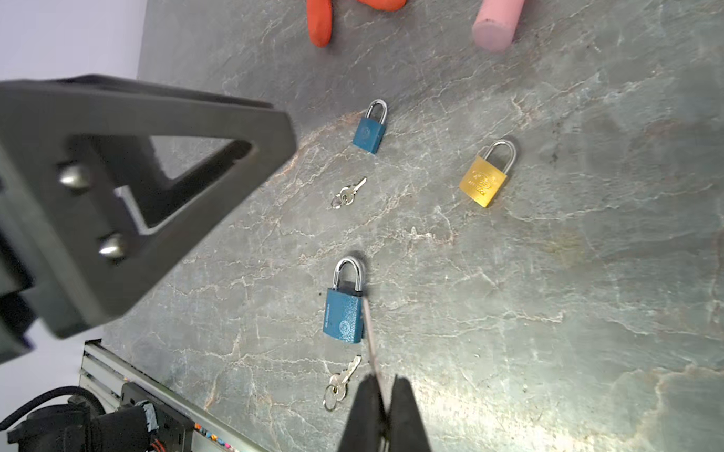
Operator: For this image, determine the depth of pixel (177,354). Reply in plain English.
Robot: The camera is separated from pixel (177,354) by 49 centimetres.
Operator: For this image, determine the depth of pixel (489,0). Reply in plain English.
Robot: In this image, the depth of pixel (489,0) is roughly 20 centimetres.
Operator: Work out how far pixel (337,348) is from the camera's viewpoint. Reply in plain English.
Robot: In camera coordinates, pixel (337,348) has a depth of 31 centimetres.
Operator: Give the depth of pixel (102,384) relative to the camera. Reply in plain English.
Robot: The distance between the lens and pixel (102,384) is 66 centimetres.
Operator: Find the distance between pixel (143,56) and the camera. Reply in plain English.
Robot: From the viewpoint of this photo, pixel (143,56) is 69 centimetres away.
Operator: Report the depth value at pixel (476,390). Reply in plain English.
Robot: The estimated depth of pixel (476,390) from the camera is 23 centimetres.
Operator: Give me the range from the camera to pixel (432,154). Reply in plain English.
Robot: Measured from the camera, pixel (432,154) is 26 centimetres away.
